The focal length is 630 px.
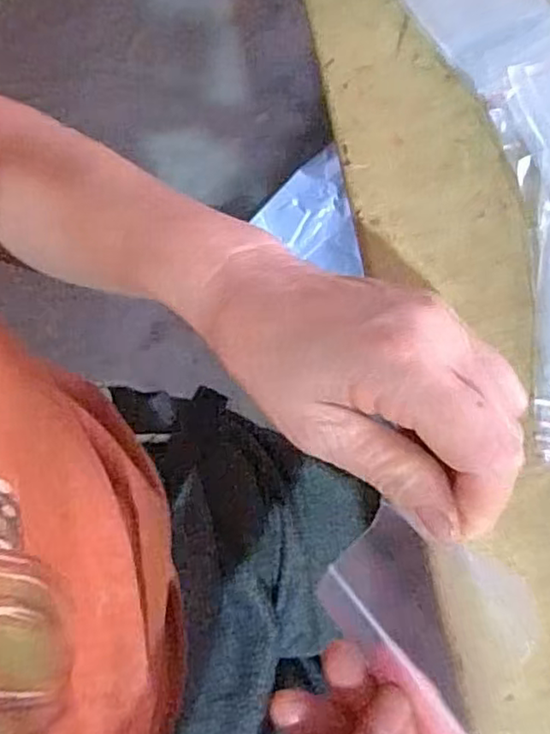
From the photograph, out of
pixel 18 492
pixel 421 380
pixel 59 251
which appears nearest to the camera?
pixel 421 380

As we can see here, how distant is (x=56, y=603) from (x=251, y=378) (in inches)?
5.05

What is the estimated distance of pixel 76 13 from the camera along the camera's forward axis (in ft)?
4.356

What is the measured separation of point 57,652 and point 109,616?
1.30 inches

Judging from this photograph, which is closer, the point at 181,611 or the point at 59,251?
the point at 59,251

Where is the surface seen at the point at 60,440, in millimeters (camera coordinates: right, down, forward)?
(-91, 30, 286)

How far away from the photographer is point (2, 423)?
0.260 m

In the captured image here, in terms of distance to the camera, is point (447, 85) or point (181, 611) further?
point (181, 611)

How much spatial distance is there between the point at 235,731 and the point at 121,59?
50.76 inches

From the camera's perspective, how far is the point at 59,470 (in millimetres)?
281

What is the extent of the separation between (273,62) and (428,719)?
1234mm

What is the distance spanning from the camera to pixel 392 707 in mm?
206

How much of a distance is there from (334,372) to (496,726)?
167 mm

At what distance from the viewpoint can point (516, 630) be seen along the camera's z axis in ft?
0.875

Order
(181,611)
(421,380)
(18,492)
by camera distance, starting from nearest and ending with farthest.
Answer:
1. (421,380)
2. (18,492)
3. (181,611)

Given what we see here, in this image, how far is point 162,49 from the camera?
4.252 ft

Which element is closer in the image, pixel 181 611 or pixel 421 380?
pixel 421 380

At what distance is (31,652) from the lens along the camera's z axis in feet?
0.848

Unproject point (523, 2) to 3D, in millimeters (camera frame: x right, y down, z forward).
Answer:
(143, -211, 335)

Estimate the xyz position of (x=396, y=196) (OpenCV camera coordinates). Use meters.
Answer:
(0.064, -0.090, 0.318)

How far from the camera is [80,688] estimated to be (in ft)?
0.941

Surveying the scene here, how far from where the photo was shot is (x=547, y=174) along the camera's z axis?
12.10 inches
